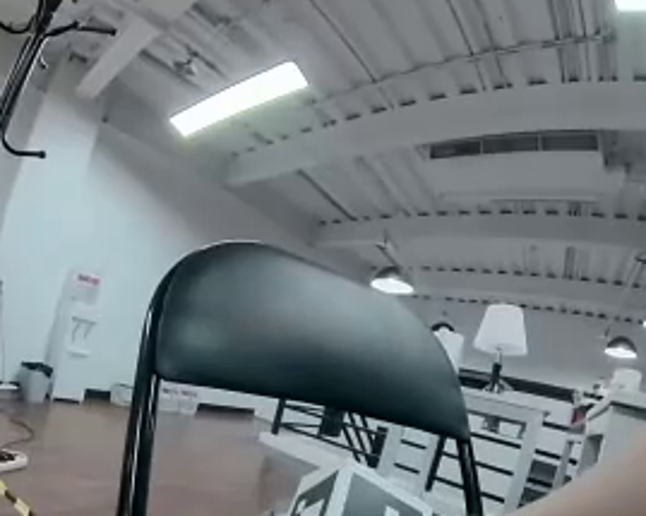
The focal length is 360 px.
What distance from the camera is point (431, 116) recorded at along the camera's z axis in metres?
3.059

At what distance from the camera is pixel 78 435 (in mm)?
1554

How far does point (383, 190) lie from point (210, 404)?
128.32 inches

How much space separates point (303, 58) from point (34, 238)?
8.125ft

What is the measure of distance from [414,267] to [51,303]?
16.037 feet

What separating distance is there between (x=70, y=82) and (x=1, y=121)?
266.7 cm

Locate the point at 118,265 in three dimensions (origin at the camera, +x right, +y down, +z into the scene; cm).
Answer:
(-179.9, -2.3, 298.1)

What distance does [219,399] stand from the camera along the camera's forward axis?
13.707ft

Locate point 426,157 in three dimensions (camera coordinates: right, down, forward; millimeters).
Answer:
(945, -926, 3576)

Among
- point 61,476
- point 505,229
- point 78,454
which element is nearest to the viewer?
point 61,476

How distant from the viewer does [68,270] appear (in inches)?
100.81

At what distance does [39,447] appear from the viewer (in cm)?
118.7

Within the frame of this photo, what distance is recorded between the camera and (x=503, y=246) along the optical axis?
481.5 cm

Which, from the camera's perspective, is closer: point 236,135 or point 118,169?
point 118,169

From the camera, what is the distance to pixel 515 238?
4233mm

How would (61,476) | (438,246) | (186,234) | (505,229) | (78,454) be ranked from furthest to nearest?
(438,246) → (505,229) → (186,234) → (78,454) → (61,476)

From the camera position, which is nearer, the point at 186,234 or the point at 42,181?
the point at 42,181

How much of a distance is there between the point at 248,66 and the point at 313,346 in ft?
10.102

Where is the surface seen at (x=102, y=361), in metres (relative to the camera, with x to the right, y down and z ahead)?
(-1.934, 0.837, 2.719)

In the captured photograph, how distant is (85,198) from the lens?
2783 mm

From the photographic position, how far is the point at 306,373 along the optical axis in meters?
0.359

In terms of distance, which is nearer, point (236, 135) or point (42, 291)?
point (42, 291)

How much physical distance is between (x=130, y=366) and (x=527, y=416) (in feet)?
10.181
